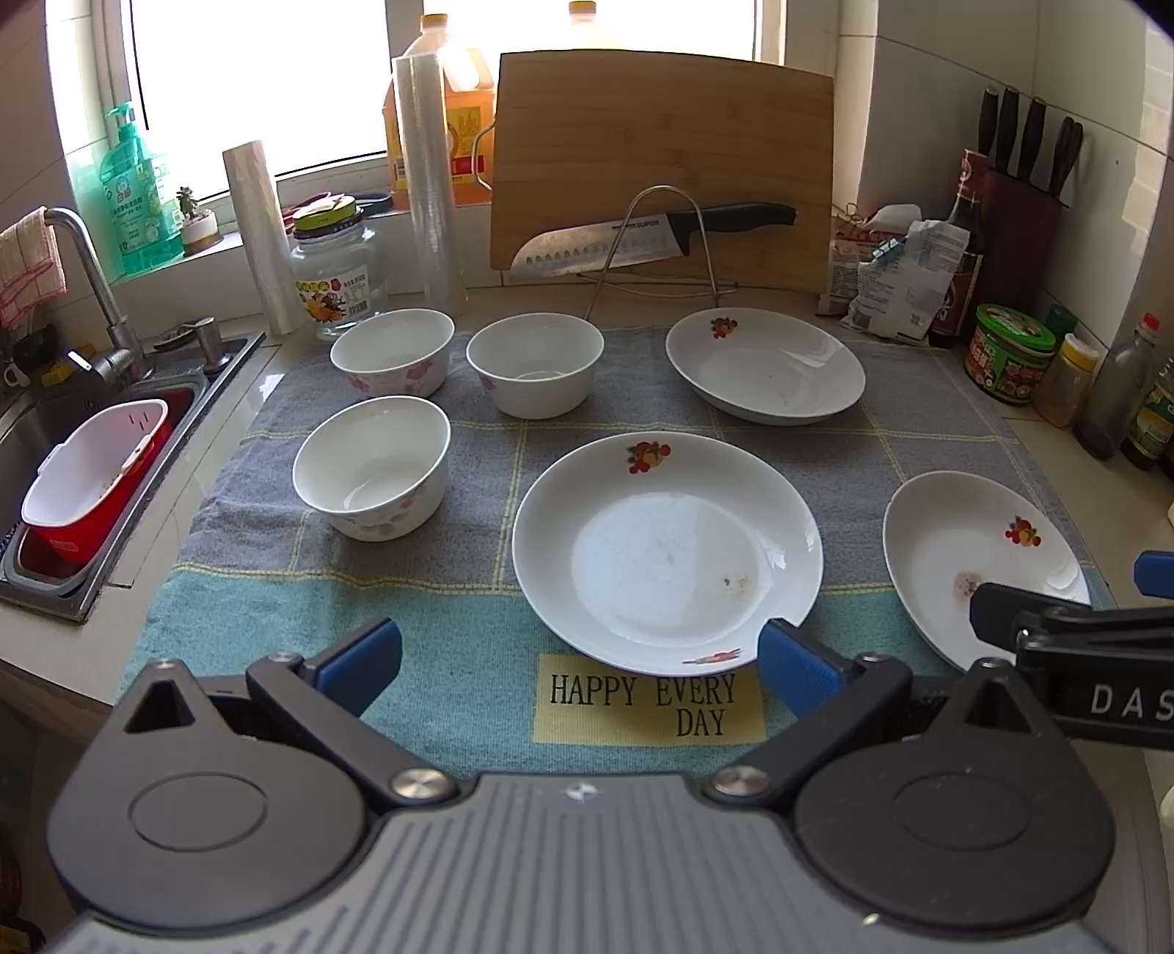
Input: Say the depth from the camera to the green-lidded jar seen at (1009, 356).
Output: Around 43.6 cm
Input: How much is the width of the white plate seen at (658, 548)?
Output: Around 18.1 cm
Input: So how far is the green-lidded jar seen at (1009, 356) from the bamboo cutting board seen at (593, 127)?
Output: Around 49.6 cm
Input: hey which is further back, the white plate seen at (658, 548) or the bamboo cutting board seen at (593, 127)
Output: The bamboo cutting board
